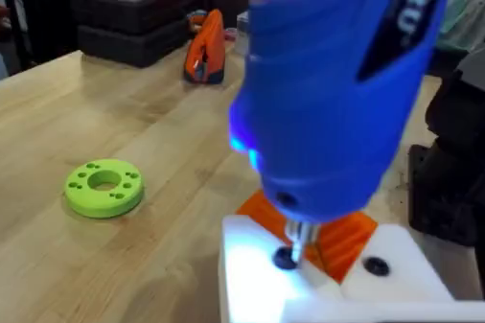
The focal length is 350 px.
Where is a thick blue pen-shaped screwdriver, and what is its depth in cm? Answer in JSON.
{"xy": [335, 96], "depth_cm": 9.8}
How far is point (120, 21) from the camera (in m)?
0.693
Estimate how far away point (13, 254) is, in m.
0.339
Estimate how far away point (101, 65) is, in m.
0.728
